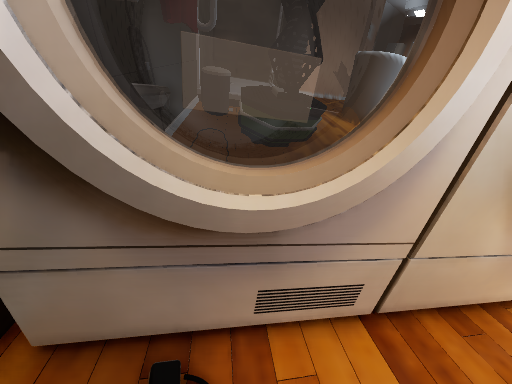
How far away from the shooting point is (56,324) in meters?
0.287

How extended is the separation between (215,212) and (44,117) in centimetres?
14.2

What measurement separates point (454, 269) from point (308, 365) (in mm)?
339

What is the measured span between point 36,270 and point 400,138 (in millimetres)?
441

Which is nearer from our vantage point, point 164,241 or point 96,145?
point 96,145

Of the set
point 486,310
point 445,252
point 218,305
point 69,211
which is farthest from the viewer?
point 486,310

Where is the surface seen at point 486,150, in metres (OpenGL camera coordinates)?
(0.312, 0.056, -0.270)

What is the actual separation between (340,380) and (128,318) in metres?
0.350

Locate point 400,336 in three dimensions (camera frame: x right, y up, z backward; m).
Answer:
(0.289, -0.289, -0.399)

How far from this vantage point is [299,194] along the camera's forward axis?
0.682 feet

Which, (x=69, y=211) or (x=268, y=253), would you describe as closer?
(x=69, y=211)

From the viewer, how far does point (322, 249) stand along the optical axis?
11.99 inches

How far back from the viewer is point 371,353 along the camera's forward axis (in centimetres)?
36.4

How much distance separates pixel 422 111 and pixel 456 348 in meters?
0.494

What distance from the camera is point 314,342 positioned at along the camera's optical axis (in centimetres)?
36.9

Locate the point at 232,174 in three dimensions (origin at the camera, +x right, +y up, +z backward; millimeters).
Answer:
(-23, 17, -198)

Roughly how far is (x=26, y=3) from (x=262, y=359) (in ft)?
1.554

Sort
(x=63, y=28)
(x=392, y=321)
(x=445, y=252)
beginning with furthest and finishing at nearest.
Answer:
1. (x=392, y=321)
2. (x=445, y=252)
3. (x=63, y=28)

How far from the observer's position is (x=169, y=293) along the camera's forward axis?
296mm

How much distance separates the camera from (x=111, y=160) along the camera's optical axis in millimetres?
158

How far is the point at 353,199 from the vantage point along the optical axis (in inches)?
8.71

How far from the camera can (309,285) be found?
342mm

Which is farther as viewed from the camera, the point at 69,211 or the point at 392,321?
the point at 392,321
